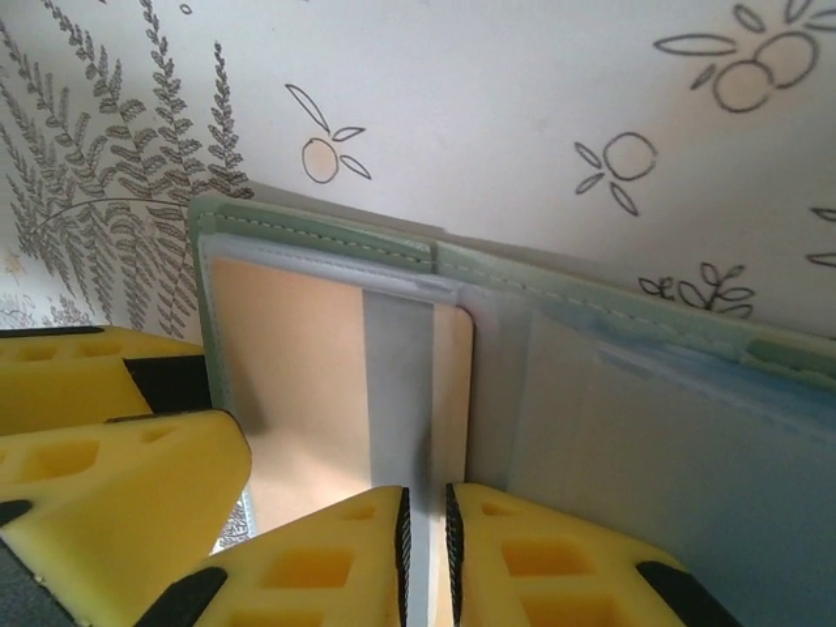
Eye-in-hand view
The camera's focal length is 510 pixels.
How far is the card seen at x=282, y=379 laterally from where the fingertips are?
The lateral offset of the card seen at x=282, y=379 from the gripper fingertips is 2.9 centimetres to the left.

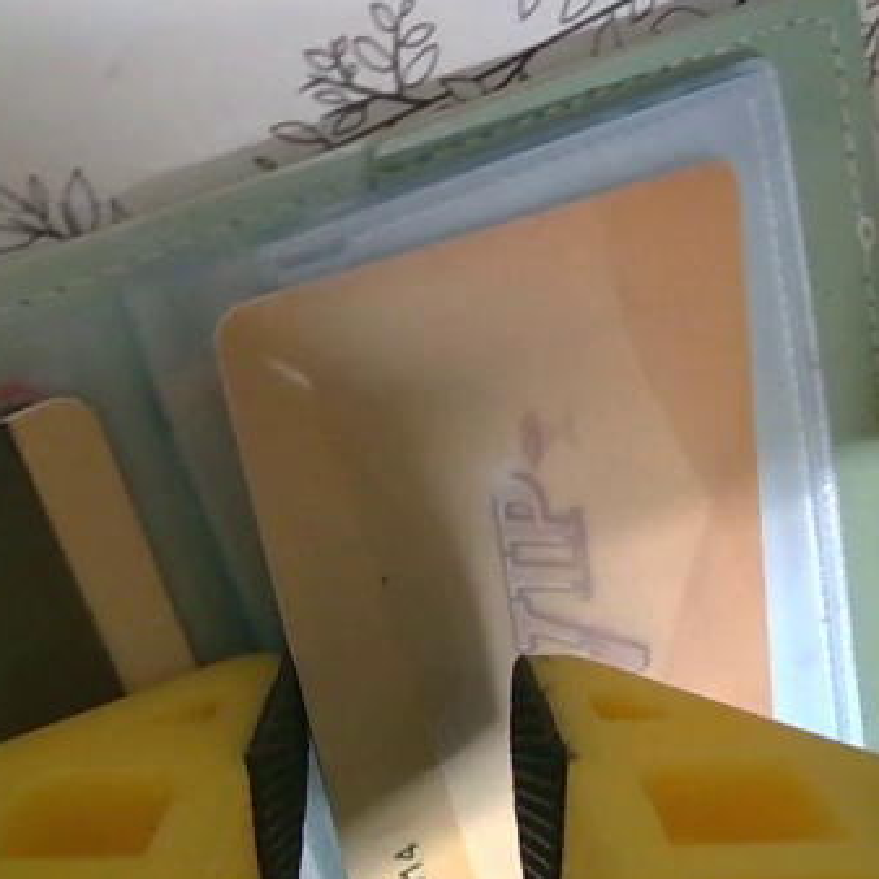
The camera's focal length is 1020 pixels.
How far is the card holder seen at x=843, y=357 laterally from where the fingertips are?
The lateral offset of the card holder seen at x=843, y=357 from the gripper fingertips is 5.3 centimetres to the right.

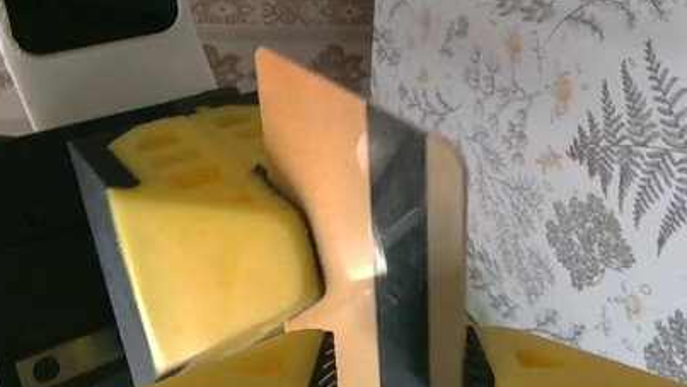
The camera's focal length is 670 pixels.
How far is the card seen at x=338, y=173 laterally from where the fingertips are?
The lateral offset of the card seen at x=338, y=173 from the gripper fingertips is 0.9 centimetres to the left.

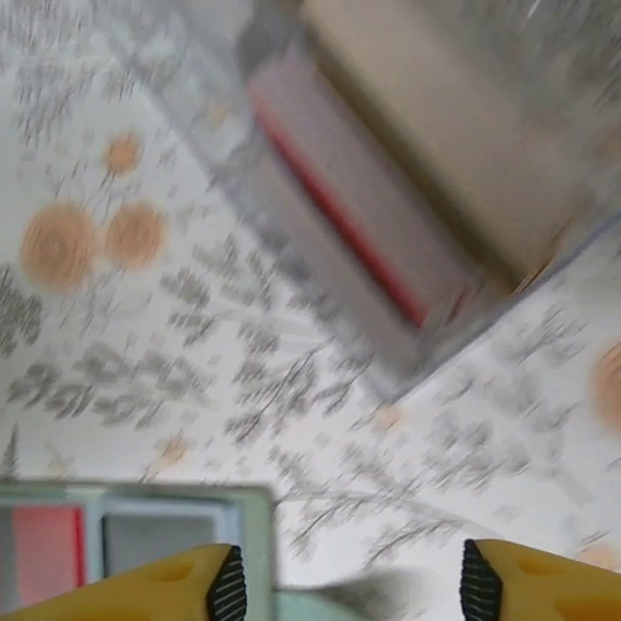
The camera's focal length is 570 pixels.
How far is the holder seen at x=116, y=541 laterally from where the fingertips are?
The lateral offset of the holder seen at x=116, y=541 from the gripper fingertips is 10.4 centimetres to the left.

